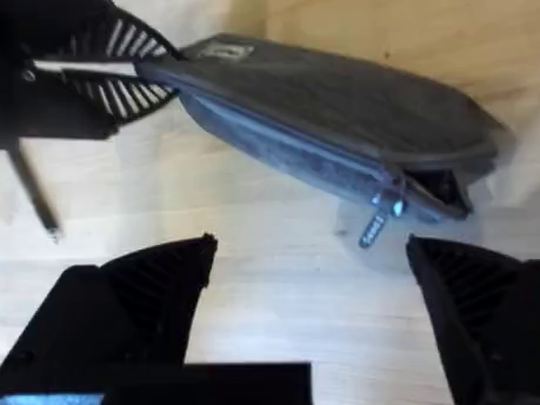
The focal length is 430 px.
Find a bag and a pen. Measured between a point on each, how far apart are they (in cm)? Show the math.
Bag: at (325, 107), depth ≈ 22.1 cm
Pen: at (34, 194), depth ≈ 51.0 cm
Gap across the image ≈ 33.4 cm
Depth gap = 51.0 − 22.1 = 28.9 cm
Distance = √(gap across the image² + depth gap²) = √(33.4² + 28.9²) = 44.2 cm
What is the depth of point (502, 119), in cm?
25.2
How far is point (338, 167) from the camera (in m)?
0.231
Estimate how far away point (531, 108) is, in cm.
24.4
